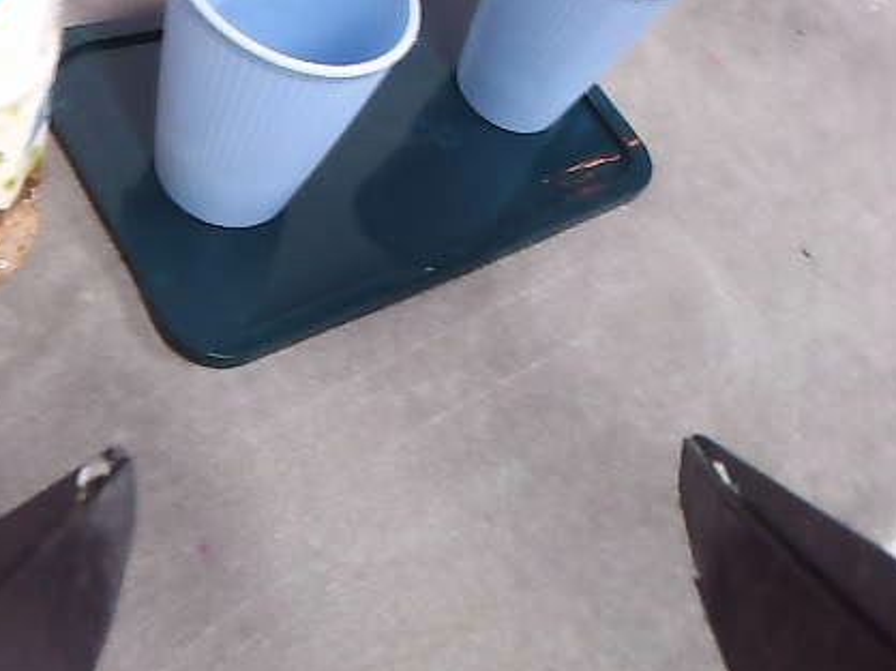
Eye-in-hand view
Q: Depth reading at the blue cup at column 539, row 37, in cm? A rough figure will do. Just the number.
A: 42
Q: Is the gripper going to be short of the tray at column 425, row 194 even after moving 40 centimetres in the direction it points?
A: nope
Q: need to line the fingers up with the blue cup at column 539, row 37, which way, left or right?
A: right
